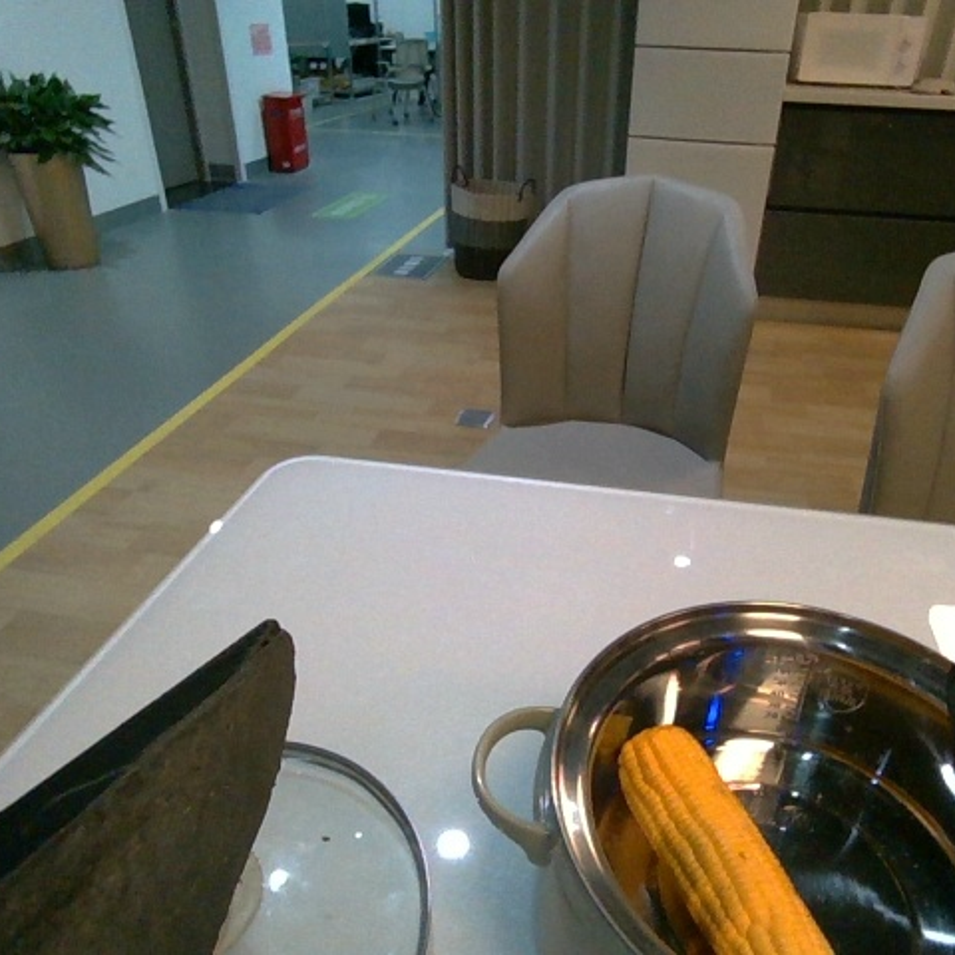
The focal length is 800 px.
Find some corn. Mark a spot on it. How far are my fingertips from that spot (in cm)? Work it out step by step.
Where the fingertips would meet: at (615, 656), depth ~ 10.2 cm
Corn: at (749, 910), depth ~ 33.3 cm
Forward = object depth - fingertip depth = 33.3 - 10.2 = 23.1 cm
Right of the fingertips ~ 7.7 cm
Down from the fingertips ~ 15.6 cm
Total distance = sqrt(forward**2 + right**2 + down**2) = sqrt(23.1**2 + 7.7**2 + 15.6**2) = 28.9 cm
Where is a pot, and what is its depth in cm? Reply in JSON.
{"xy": [818, 715], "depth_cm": 43.6}
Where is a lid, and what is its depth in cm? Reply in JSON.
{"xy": [337, 884], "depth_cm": 44.3}
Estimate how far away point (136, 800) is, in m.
0.068
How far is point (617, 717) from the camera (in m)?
0.403
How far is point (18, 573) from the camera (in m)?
1.876
